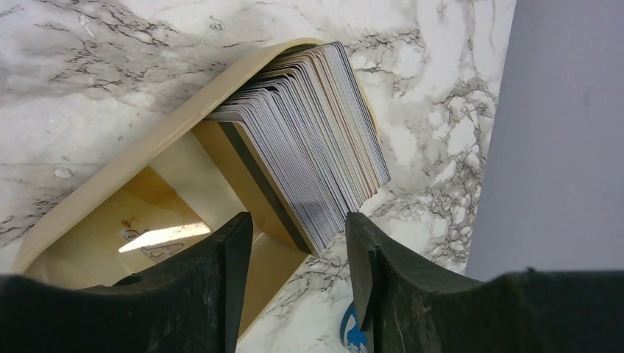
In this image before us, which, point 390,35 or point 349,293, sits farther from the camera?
point 349,293

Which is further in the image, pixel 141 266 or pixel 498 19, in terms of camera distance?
pixel 498 19

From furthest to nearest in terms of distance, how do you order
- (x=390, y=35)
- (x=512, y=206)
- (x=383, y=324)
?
(x=512, y=206)
(x=390, y=35)
(x=383, y=324)

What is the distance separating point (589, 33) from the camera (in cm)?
33.2

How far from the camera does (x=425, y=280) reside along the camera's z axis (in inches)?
2.74

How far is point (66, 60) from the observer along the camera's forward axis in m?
0.133

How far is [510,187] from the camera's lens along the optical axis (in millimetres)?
404

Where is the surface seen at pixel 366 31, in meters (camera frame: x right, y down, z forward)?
(0.038, -0.108, 0.232)

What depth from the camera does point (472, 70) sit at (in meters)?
0.332

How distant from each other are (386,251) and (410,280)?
0.088 feet

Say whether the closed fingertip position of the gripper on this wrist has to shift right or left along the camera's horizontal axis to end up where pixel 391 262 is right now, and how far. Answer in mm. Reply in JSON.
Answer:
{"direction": "right", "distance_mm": 27}

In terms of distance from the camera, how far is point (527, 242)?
39.5cm

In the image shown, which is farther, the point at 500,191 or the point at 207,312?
the point at 500,191

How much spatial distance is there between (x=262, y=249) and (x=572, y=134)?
0.365 metres

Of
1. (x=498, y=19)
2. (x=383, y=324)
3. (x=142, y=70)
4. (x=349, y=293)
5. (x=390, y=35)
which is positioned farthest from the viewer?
(x=498, y=19)

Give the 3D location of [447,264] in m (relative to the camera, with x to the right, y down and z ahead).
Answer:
(0.163, 0.105, 0.390)

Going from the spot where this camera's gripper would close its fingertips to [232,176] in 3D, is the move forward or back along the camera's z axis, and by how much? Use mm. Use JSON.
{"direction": "forward", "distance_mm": 23}

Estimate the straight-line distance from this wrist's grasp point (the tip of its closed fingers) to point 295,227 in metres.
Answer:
0.014

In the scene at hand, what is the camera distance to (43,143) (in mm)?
134

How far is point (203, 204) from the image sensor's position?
18.1 cm

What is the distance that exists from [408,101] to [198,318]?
25.1 centimetres

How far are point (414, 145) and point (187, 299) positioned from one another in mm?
264

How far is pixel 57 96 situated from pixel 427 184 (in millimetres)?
298

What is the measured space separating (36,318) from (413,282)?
60mm

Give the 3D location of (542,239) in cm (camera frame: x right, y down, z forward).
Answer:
(27.6, 7.3, 38.1)

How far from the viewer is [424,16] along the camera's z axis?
0.268 meters

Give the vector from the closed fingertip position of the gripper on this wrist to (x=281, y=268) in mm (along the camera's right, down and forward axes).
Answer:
(-12, 32, 31)
